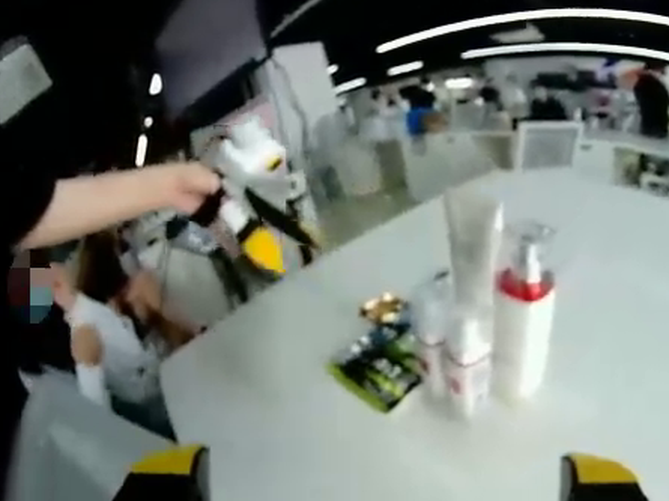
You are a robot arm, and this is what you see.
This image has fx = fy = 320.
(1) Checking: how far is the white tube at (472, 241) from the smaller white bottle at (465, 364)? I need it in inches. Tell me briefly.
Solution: roughly 3.7 inches
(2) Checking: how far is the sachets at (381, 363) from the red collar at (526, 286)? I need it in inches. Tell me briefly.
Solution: roughly 7.7 inches
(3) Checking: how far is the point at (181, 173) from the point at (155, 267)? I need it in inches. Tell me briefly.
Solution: roughly 56.1 inches
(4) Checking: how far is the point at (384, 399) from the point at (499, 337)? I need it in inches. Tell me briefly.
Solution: roughly 5.2 inches
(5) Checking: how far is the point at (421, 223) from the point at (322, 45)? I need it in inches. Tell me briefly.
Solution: roughly 185.4 inches
